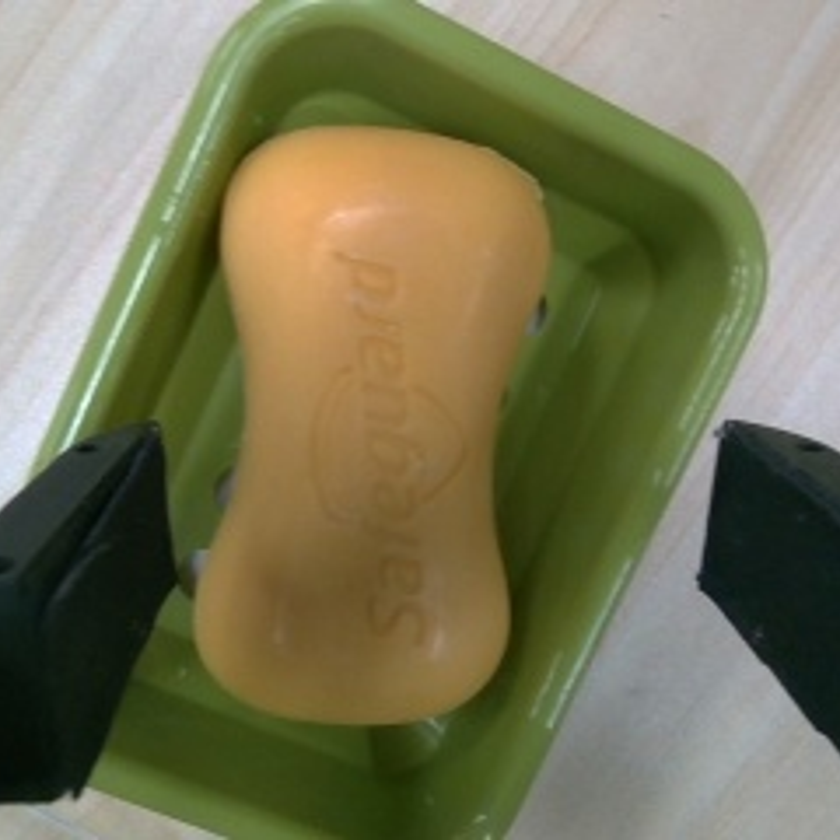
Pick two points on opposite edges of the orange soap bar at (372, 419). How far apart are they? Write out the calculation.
True size ≈ 8.6 cm
Opposite edges: (351, 721), (394, 131)
Apparent size = √((394 - 351)² + (721 - 131)²) = 592 px
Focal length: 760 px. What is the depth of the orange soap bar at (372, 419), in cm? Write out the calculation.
Distance = focal length × true size / apparent size = 760 × 8.6 / 592 = 11.0 cm
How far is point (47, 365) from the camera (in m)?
0.14
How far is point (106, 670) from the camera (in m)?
0.08
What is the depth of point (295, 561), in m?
0.11
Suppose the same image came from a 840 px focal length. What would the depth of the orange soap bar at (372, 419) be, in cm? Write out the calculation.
Distance = focal length × true size / apparent size = 840 × 8.6 / 592 = 12.2 cm
